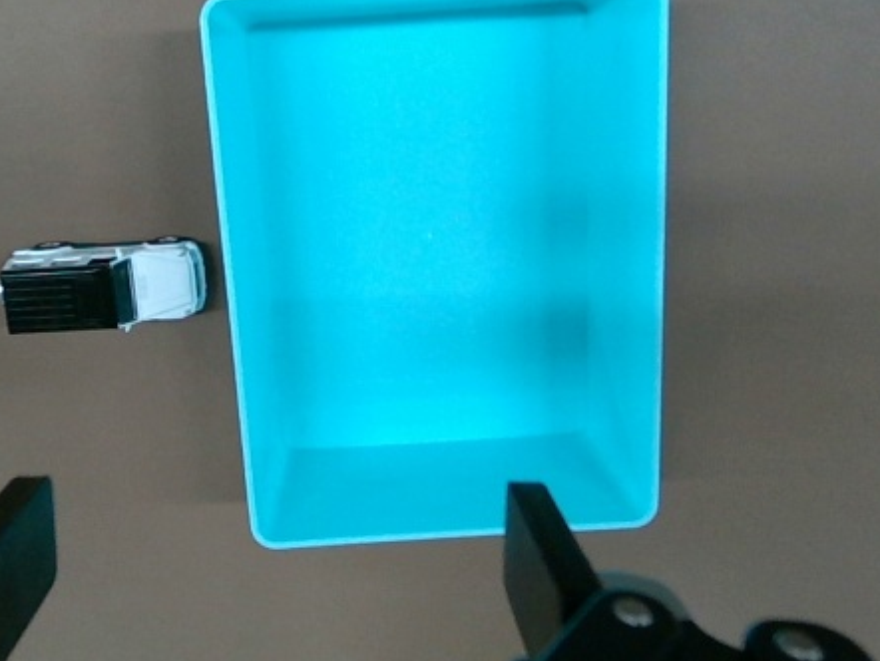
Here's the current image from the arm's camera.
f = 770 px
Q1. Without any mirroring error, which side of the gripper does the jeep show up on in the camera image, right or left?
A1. left

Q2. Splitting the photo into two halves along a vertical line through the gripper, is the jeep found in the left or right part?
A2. left

